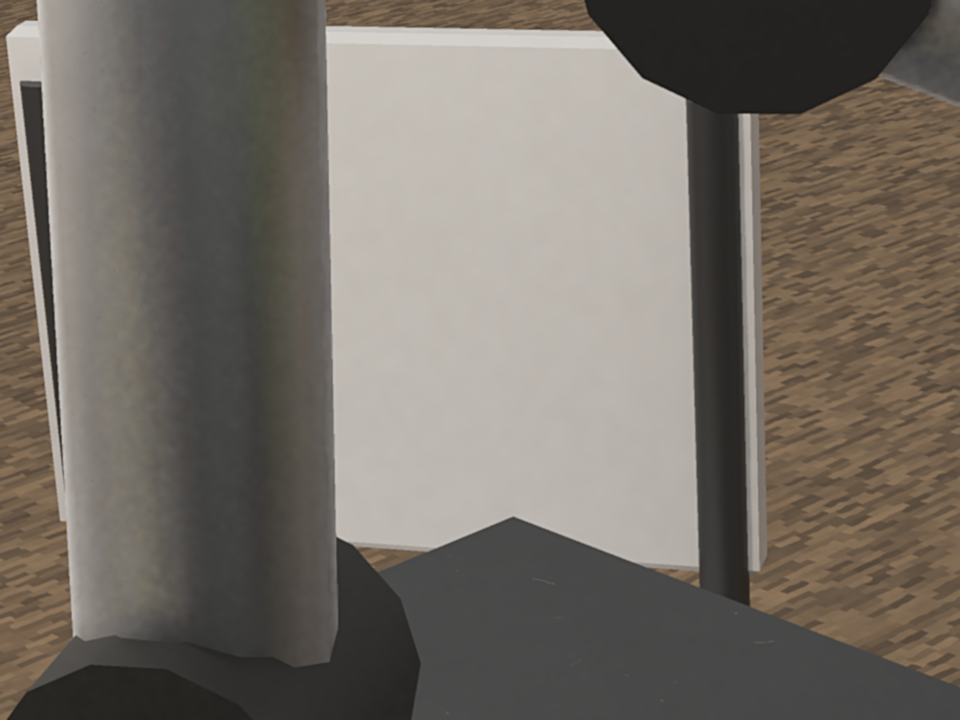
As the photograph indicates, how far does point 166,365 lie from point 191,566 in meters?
0.052

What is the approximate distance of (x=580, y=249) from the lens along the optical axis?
60.66 inches

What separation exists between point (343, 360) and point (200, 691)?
3.023 ft

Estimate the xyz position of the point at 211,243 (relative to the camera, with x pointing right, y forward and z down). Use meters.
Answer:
(-0.062, 0.665, -0.027)

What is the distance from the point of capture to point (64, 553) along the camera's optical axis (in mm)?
3028

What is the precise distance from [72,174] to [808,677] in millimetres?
525

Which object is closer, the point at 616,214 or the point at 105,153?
the point at 105,153

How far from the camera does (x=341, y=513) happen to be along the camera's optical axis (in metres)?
1.639

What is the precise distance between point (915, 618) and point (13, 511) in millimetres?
1008

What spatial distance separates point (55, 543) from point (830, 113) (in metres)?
1.844

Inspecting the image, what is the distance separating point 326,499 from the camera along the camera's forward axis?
71.2cm

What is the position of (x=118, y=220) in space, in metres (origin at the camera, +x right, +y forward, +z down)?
(-0.084, 0.665, -0.032)

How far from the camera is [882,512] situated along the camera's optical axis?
3017mm

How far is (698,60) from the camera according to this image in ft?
2.196

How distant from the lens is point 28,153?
1606mm

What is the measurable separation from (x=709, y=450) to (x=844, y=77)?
89.3cm

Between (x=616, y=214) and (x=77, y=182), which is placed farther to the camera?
(x=616, y=214)

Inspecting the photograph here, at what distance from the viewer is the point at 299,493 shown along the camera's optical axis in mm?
700

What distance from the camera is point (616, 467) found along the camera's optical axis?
5.183ft

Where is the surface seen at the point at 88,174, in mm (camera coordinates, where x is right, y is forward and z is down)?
(-91, 665, -43)
